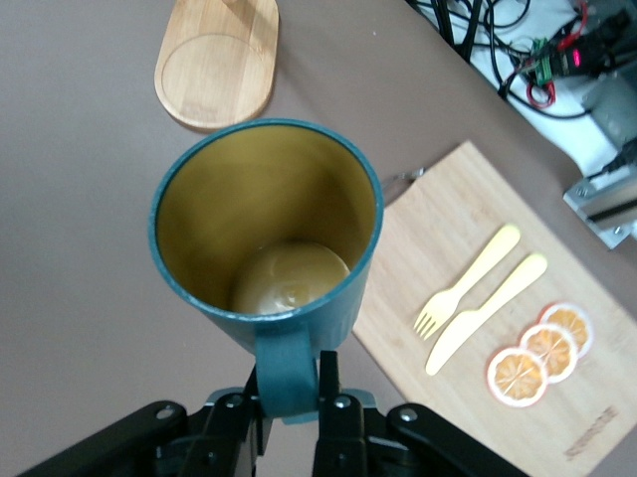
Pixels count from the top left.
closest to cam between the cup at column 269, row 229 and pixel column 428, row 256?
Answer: the cup at column 269, row 229
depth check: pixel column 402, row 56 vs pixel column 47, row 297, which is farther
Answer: pixel column 402, row 56
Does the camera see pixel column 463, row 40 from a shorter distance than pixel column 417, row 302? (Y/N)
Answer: N
